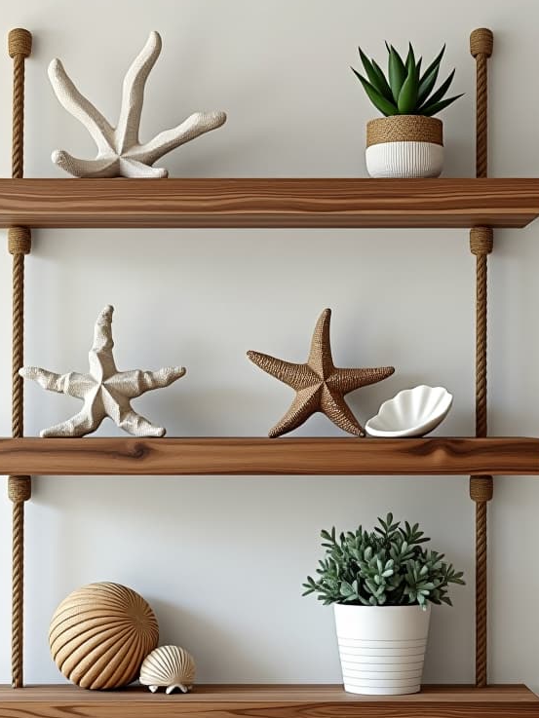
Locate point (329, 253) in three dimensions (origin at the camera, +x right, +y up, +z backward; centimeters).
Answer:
(8, 14, -148)

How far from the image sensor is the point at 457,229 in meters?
1.49

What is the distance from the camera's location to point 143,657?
136cm

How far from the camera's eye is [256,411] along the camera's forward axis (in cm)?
147

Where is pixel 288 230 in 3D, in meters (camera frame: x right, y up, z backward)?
(0.03, 0.17, -1.49)

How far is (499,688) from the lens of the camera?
4.68ft

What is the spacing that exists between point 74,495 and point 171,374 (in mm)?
234

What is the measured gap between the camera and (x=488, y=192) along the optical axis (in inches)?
53.1

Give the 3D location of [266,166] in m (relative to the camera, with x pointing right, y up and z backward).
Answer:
(0.00, 0.26, -1.49)

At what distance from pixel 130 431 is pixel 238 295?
0.81 feet

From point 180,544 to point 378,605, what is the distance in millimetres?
286

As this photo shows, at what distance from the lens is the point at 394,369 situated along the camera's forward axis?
4.55ft

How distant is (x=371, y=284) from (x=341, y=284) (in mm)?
41

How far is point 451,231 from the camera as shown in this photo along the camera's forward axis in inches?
58.5

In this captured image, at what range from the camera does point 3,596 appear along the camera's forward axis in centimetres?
145

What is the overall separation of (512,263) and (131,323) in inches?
20.4

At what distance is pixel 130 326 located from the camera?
148 centimetres

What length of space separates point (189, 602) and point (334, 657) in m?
0.21
